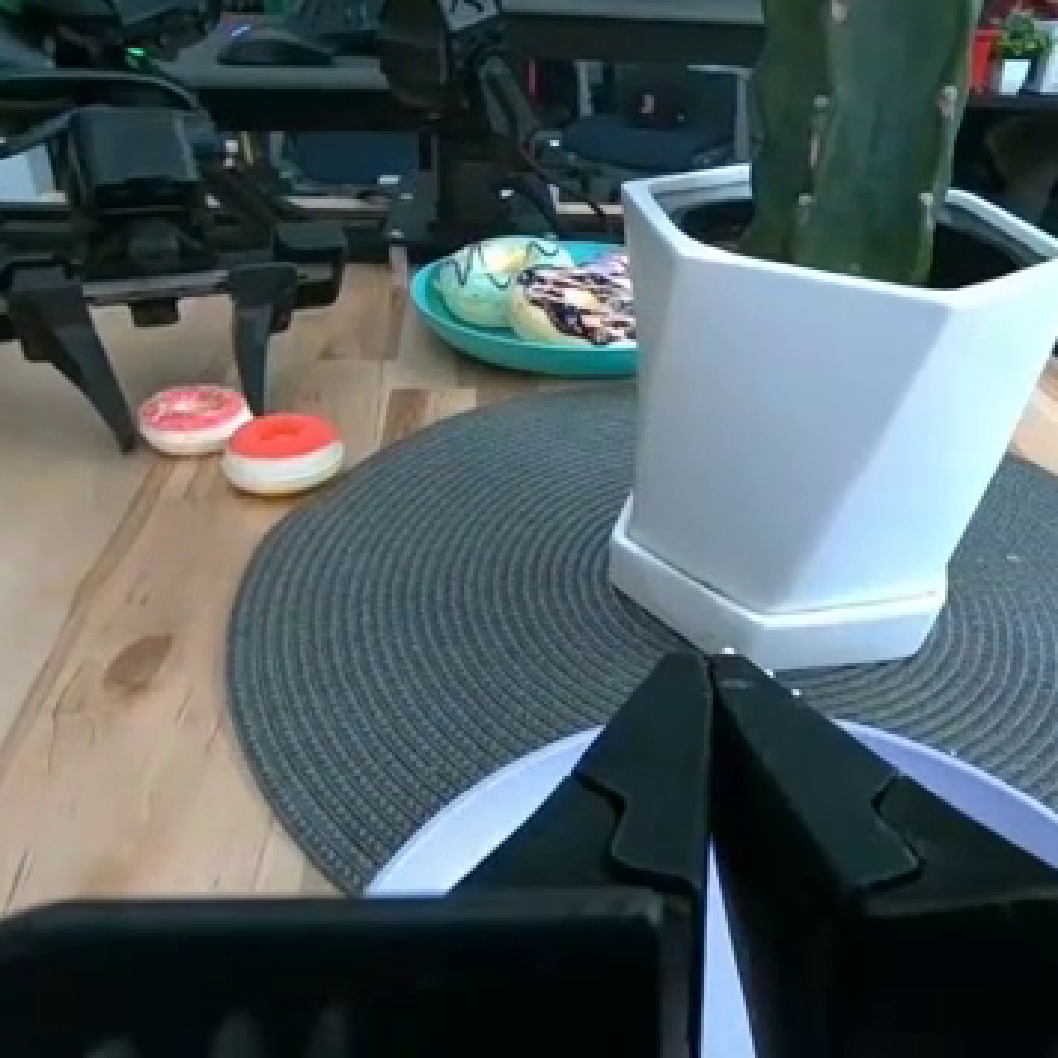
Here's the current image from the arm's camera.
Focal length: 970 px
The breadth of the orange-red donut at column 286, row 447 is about 1.9 in.
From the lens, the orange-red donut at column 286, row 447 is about 16.4 in away.
